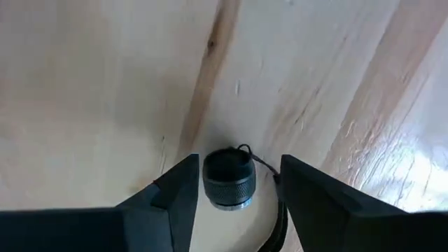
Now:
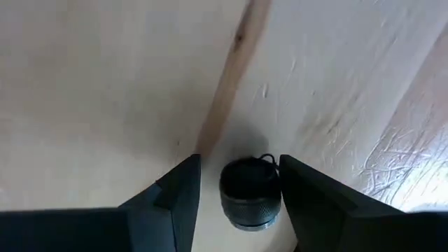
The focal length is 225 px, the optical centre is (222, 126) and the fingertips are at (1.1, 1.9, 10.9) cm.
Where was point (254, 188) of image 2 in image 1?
[233, 173]
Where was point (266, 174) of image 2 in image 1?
[243, 162]
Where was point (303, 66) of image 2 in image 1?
[269, 65]
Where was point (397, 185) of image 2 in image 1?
[359, 166]
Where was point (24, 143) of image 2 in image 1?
[23, 145]
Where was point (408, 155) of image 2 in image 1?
[366, 140]
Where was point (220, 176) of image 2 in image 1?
[203, 163]
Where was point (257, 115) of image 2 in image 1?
[232, 109]
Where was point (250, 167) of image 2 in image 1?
[230, 156]
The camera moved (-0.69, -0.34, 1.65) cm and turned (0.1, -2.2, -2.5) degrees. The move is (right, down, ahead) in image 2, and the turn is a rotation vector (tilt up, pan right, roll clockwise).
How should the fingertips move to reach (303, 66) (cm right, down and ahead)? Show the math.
Match in image 1: (269, 65)
Lens distortion: small
With the camera's turn undone = (269, 65) rotated by (-0.1, 2.2, 2.5) degrees = (281, 67)
Disparity in x = 281 - 303 = -22 px
Pixels from centre = 281 - 222 = 59 px
Depth = (focal length × move right - pixels from centre × move ahead) / disparity = (225 × (-0.69) - 59 × 1.65) / (-22) = (-155.25 - 97.35) / (-22) = -252.6 / (-22) = 11.5 cm
Right of the camera = (x - centre x) × depth / focal length = (303 - 222) × 11.5 / 225 = 4.1 cm
Down from the camera = (y - centre y) × depth / focal length = (66 - 126) × 11.5 / 225 = -3.1 cm
Offset = (right, down, depth) - fingertips = (4.1, -3.1, 11.5) - (1.1, 1.9, 10.9) = (3.0, -5.0, 0.6) cm
Would closing now pinch that exact spot? no
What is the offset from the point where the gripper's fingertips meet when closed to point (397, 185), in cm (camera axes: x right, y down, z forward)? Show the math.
Match in image 1: (359, 166)
Lens distortion: small
With the camera's turn undone = (359, 166) rotated by (-0.1, 2.2, 2.5) degrees = (369, 174)
Disparity in x = 369 - 397 = -28 px
Pixels from centre = 369 - 222 = 147 px
Depth = (focal length × move right - pixels from centre × move ahead) / disparity = (225 × (-0.69) - 147 × 1.65) / (-28) = (-155.25 - 242.55) / (-28) = -397.8 / (-28) = 14.2 cm
Right of the camera ≈ 11.2 cm
Down from the camera ≈ 3.7 cm
Offset = (right, down, depth) - fingertips = (11.2, 3.7, 14.2) - (1.1, 1.9, 10.9) = (10.1, 1.8, 3.3) cm
Would closing now pinch that exact spot? no
